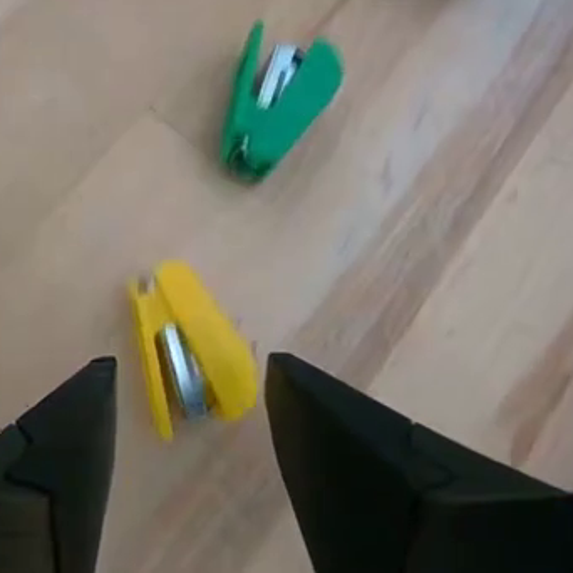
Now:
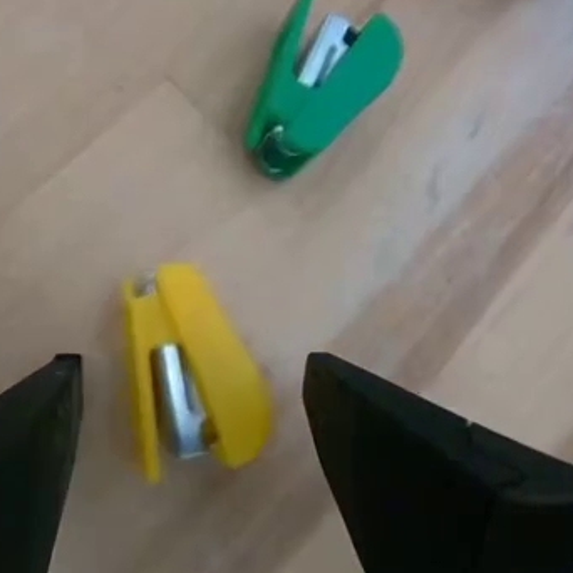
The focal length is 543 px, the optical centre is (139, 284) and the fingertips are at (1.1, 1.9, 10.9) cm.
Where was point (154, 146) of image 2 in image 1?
[145, 168]
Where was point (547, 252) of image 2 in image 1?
[492, 220]
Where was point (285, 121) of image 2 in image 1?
[249, 138]
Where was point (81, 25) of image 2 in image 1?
[71, 77]
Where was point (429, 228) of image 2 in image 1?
[386, 210]
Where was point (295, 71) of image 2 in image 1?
[254, 95]
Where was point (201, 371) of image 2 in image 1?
[198, 351]
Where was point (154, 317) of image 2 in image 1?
[156, 307]
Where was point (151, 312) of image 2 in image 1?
[153, 304]
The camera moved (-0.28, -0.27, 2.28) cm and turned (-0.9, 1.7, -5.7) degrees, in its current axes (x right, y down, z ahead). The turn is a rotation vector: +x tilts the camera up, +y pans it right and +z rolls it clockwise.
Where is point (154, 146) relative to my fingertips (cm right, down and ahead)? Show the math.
Match in image 1: (145, 168)
Lens distortion: small
Without the rotation = (145, 168) rotated by (0.9, -1.7, 5.7) degrees = (141, 159)
Parallax in x = 141 − 154 = -13 px
Pixels from centre = 141 − 139 = 2 px
Depth = (focal length × move right − pixels from centre × move ahead) / parallax = (543 × (-0.28) − 2 × 2.28) / (-13) = (-152.04 − 4.56) / (-13) = -156.6 / (-13) = 12.0 cm
Right of the camera = (x − centre x) × depth / focal length = (154 − 139) × 12.0 / 543 = 0.3 cm
Down from the camera = (y − centre y) × depth / focal length = (146 − 284) × 12.0 / 543 = -3.0 cm
From the fingertips = (right, down, depth) − fingertips = (0.3, -3.0, 12.0) − (1.1, 1.9, 10.9) = (-0.8, -4.9, 1.1) cm
Between the fingers? no
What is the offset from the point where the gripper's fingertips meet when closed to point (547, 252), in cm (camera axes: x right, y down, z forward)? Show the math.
Match in image 1: (492, 220)
Lens distortion: small
Without the rotation = (492, 220) rotated by (0.9, -1.7, 5.7) degrees = (475, 247)
Parallax in x = 475 − 547 = -72 px
Pixels from centre = 475 − 139 = 336 px
Depth = (focal length × move right − pixels from centre × move ahead) / parallax = (543 × (-0.28) − 336 × 2.28) / (-72) = (-152.04 − 766.08) / (-72) = -918.12 / (-72) = 12.8 cm
Right of the camera = (x − centre x) × depth / focal length = (547 − 139) × 12.8 / 543 = 9.6 cm
Down from the camera = (y − centre y) × depth / focal length = (252 − 284) × 12.8 / 543 = -0.8 cm
From the fingertips = (right, down, depth) − fingertips = (9.6, -0.8, 12.8) − (1.1, 1.9, 10.9) = (8.5, -2.7, 1.9) cm
Between the fingers? no
